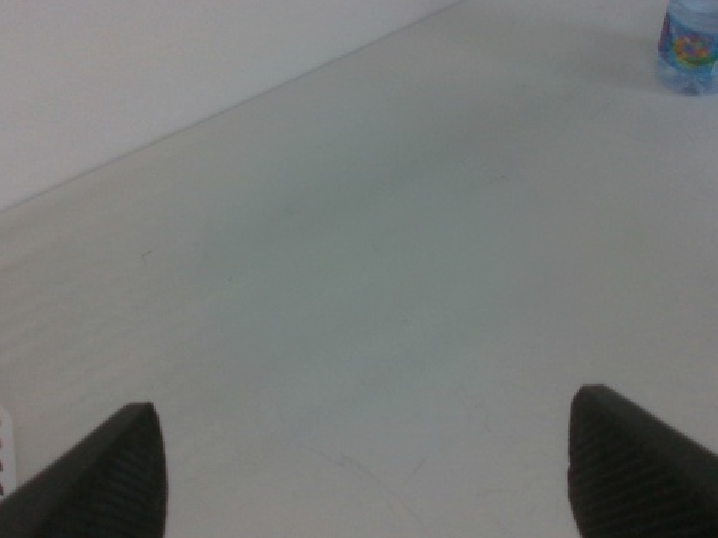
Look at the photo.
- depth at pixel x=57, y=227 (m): 0.56
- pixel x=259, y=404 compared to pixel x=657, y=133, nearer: pixel x=259, y=404
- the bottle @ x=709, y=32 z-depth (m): 0.49
